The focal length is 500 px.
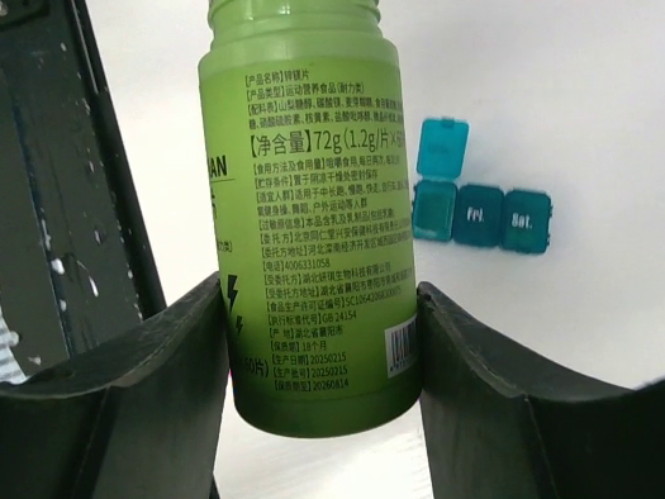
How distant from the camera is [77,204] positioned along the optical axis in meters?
0.37

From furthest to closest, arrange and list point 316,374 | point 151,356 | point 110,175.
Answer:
1. point 110,175
2. point 316,374
3. point 151,356

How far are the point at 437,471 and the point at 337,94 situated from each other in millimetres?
86

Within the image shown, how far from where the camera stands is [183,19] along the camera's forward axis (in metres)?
0.38

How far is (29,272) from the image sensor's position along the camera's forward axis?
37.0cm

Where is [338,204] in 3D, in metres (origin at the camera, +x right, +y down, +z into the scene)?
(0.001, -0.009, 0.104)

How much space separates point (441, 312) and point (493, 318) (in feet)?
0.74

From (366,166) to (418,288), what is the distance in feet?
0.15

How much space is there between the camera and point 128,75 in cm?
37.9

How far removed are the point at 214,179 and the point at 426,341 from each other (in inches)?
2.54

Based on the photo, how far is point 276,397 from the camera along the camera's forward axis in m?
0.11

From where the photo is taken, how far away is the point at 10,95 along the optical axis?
0.39m

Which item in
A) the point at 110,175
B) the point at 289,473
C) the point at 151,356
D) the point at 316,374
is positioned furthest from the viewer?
the point at 110,175

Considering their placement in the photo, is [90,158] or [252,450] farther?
[90,158]

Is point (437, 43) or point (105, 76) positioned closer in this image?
point (437, 43)

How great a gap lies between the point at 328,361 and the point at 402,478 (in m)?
0.25

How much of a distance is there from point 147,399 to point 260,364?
34 millimetres

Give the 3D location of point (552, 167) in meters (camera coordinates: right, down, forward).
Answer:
(0.148, -0.055, 0.330)

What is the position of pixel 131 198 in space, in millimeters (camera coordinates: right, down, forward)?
(-153, -39, 374)

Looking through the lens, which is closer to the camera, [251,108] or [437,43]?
[251,108]

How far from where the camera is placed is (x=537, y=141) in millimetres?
333

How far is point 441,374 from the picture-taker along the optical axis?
0.11 m

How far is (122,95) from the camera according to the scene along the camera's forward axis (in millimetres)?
378
